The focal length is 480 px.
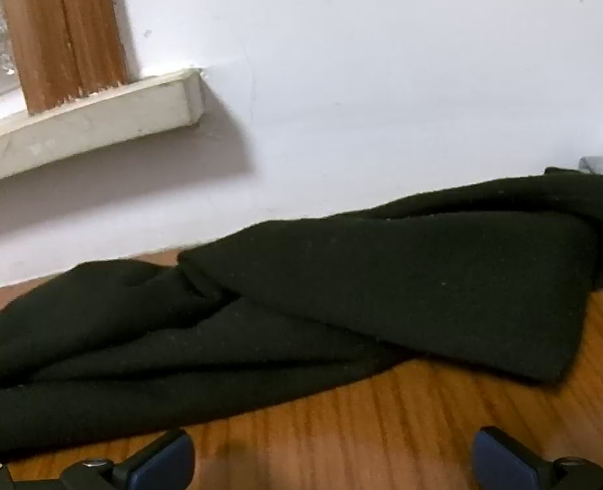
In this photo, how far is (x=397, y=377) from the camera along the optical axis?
20.2 centimetres

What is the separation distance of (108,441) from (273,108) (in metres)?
0.228

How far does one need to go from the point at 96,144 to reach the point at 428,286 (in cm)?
20.7

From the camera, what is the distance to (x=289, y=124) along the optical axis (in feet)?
1.094

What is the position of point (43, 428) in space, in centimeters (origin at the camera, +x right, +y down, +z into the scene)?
(-11.1, 7.3, 18.1)

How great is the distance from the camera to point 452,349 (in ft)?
0.629

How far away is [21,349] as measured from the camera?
7.77 inches

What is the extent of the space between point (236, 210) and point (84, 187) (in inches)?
4.51

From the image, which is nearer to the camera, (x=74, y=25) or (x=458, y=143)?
(x=74, y=25)

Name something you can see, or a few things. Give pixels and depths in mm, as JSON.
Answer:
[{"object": "table", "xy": [388, 432], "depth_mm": 178}, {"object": "garment", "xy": [388, 274], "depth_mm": 202}]

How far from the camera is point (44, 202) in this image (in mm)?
343

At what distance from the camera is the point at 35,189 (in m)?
0.337

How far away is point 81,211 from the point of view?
348 millimetres

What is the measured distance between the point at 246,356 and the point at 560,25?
31.5 centimetres

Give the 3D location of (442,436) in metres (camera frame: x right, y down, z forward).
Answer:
(0.052, 0.070, 0.172)

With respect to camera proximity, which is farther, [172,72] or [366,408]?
[172,72]

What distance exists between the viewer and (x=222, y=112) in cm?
32.5

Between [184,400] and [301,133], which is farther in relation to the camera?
[301,133]
